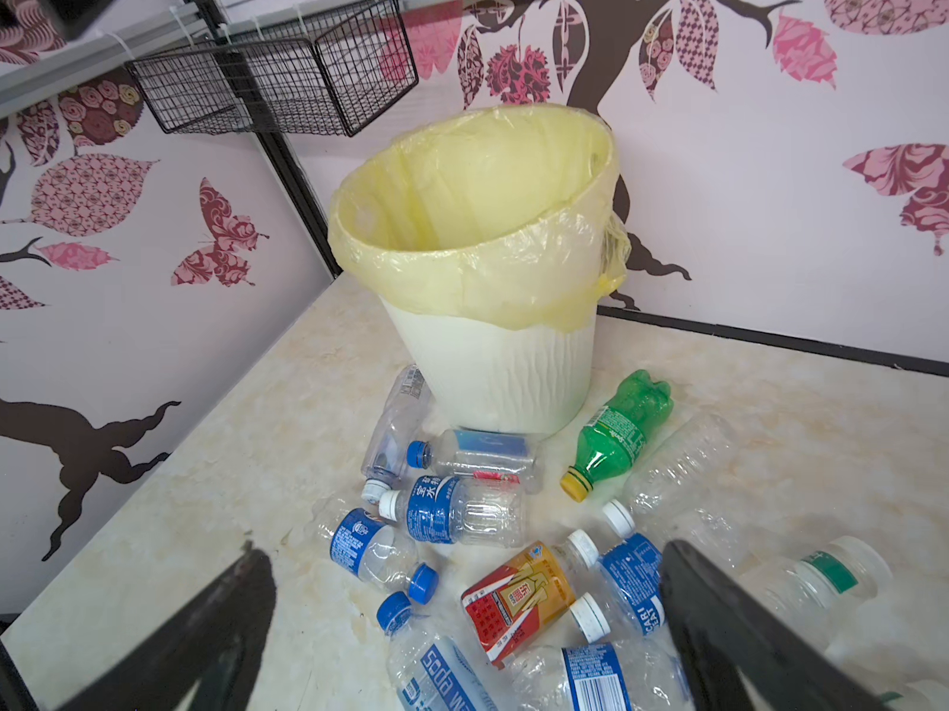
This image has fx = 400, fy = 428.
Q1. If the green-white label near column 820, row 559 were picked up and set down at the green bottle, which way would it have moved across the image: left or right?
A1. left

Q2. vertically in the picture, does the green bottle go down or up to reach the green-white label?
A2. down

